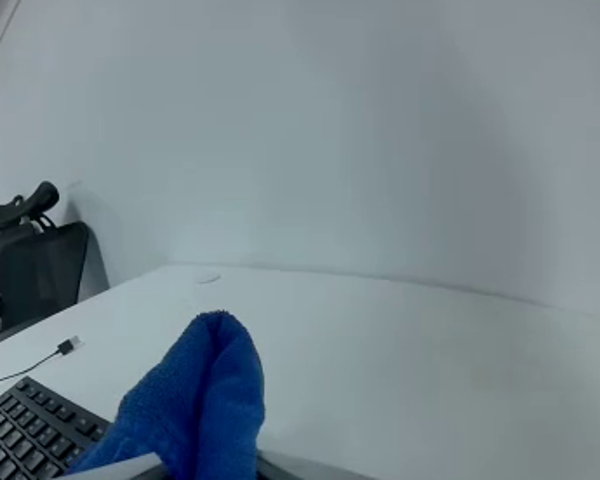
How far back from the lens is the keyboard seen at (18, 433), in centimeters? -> 8.2 centimeters
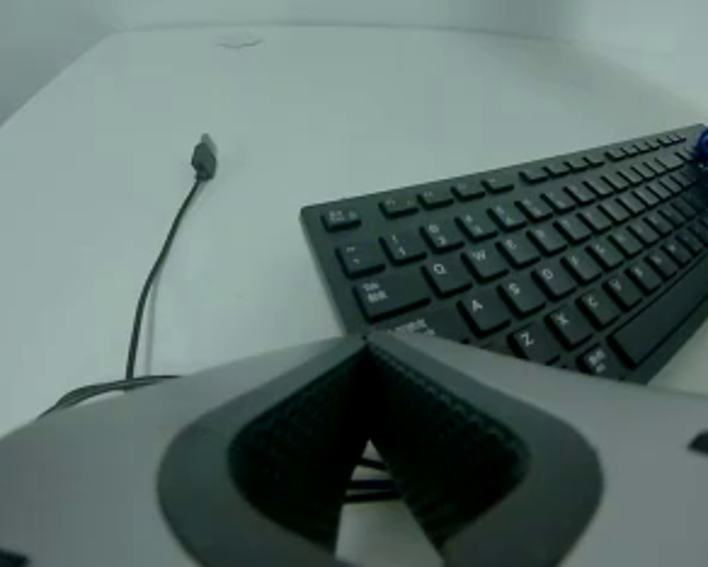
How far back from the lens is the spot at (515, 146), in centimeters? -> 24.3 centimeters
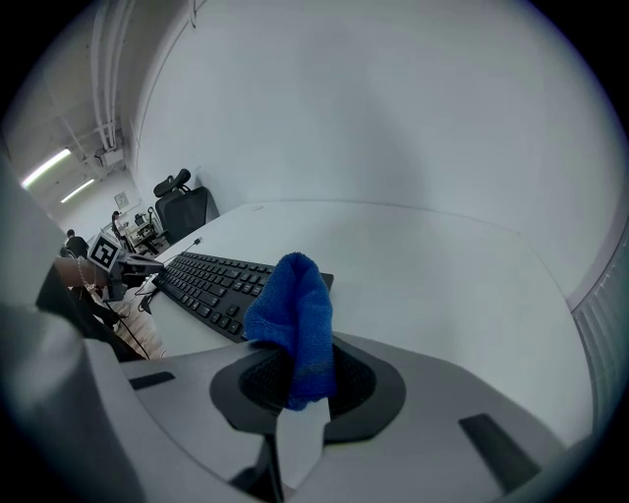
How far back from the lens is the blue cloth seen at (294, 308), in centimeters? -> 9.8 centimeters
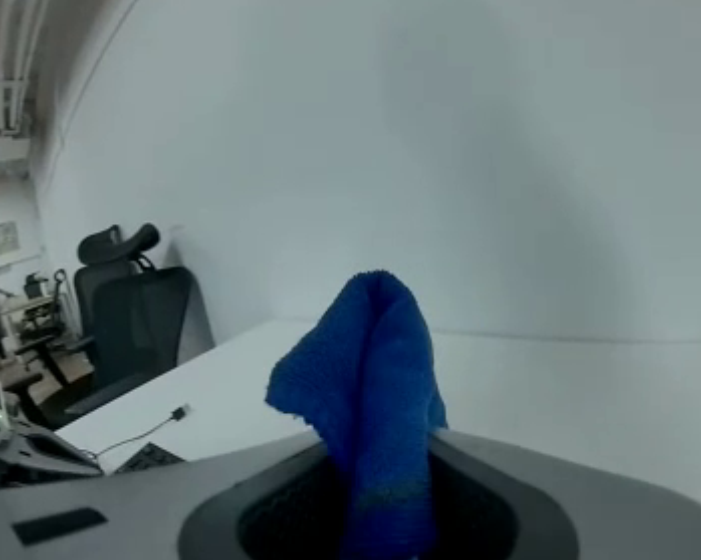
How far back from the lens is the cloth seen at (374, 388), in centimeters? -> 9.7 centimeters
